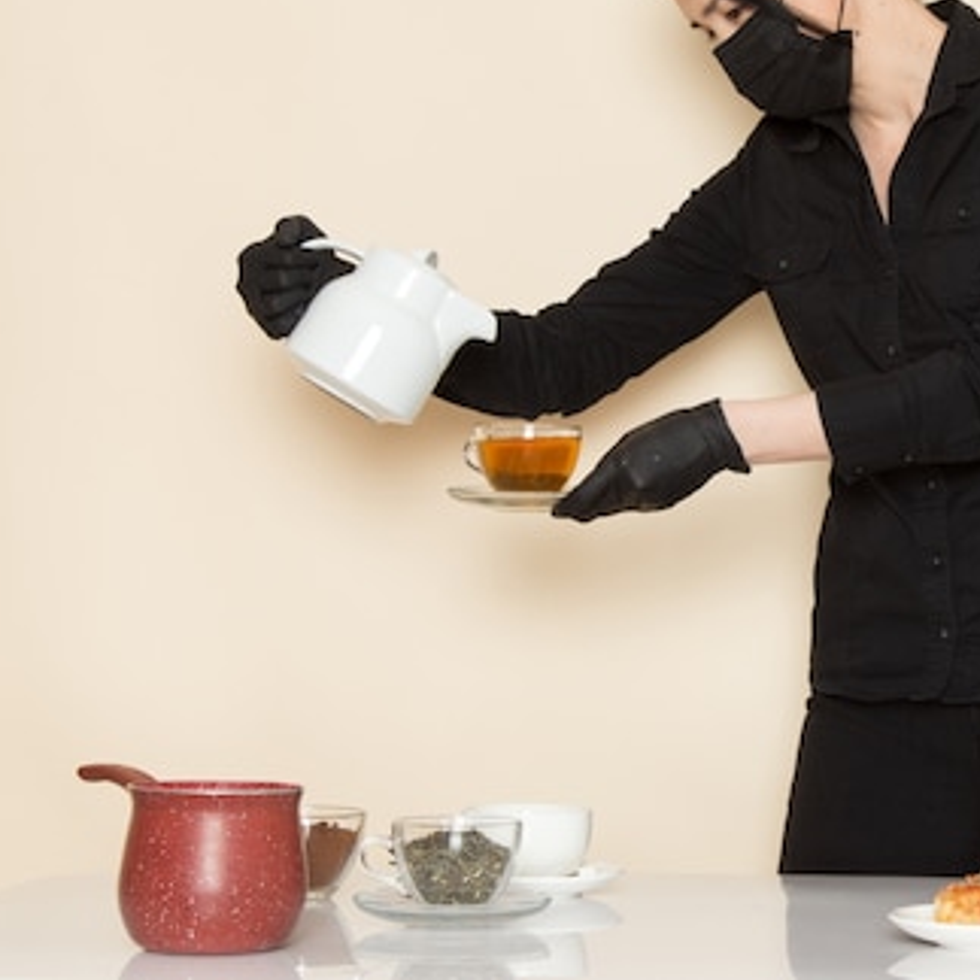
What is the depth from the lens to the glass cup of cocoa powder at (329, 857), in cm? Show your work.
Opposite edges: (328, 804), (328, 899)
Real span across the line of sight: about 6.9 cm
Apparent span = 899 - 804 = 95 px
Focal length: about 2290 px
Depth = focal length * real span / apparent span = 2290 * 6.9 / 95 = 166.3 cm
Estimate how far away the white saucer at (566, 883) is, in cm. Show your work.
Opposite edges: (511, 889), (618, 869)
Real span across the line of sight: about 8.0 cm
Apparent span = sqrt((618 - 511)^2 + (889 - 869)^2) = 109 px
Depth = focal length * real span / apparent span = 2290 * 8.0 / 109 = 168.1 cm
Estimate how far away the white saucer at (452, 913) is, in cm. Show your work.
Opposite edges: (353, 904), (548, 906)
Real span across the line of sight: about 13.6 cm
Apparent span = sqrt((548 - 353)^2 + (906 - 904)^2) = 195 px
Depth = focal length * real span / apparent span = 2290 * 13.6 / 195 = 159.7 cm
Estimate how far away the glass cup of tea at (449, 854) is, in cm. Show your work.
Opposite edges: (360, 858), (515, 858)
Real span across the line of sight: about 10.7 cm
Apparent span = 515 - 360 = 155 px
Depth = focal length * real span / apparent span = 2290 * 10.7 / 155 = 158.1 cm
